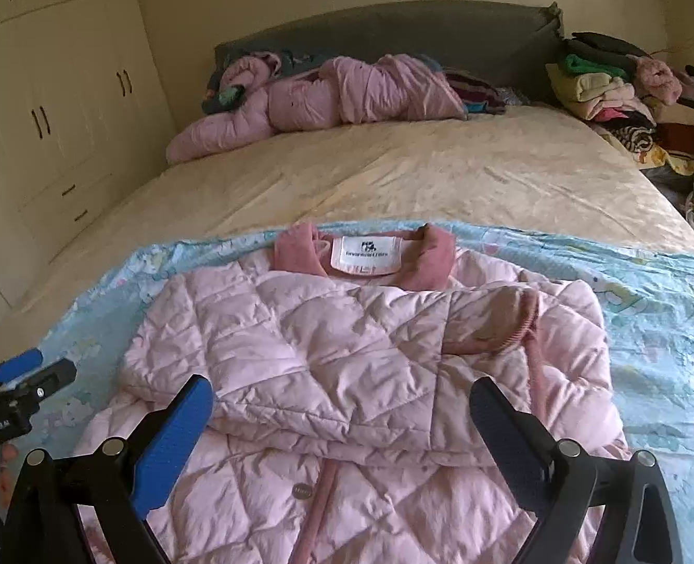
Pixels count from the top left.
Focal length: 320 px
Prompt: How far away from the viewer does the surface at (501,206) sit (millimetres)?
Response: That's 512 mm.

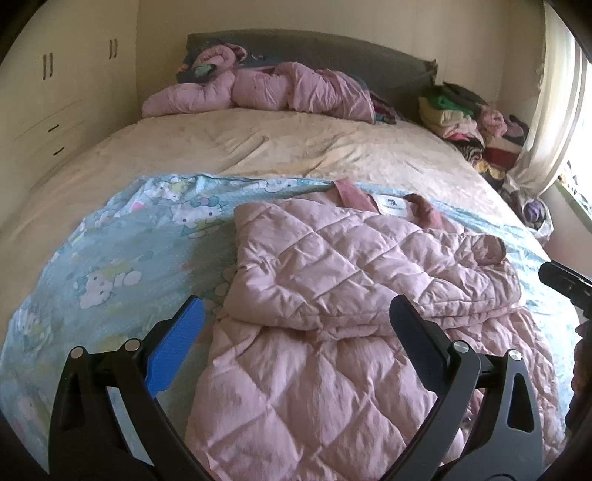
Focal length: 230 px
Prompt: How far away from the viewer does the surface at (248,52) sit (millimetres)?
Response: That's 1089 mm.

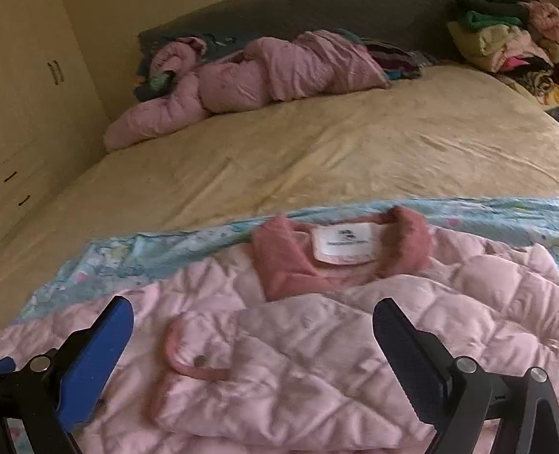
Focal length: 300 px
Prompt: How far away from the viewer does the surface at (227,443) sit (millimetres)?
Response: That's 212 mm.

